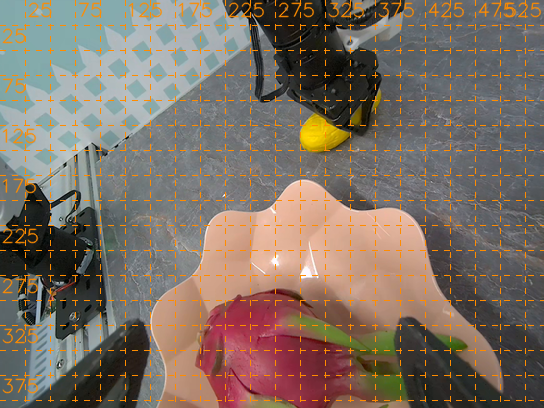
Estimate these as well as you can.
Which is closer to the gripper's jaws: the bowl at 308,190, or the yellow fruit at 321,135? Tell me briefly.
Looks like the bowl.
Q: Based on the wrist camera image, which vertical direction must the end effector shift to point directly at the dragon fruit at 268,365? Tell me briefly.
Down in the wrist-cam view.
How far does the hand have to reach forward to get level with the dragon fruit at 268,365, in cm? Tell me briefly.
4.1 cm more.
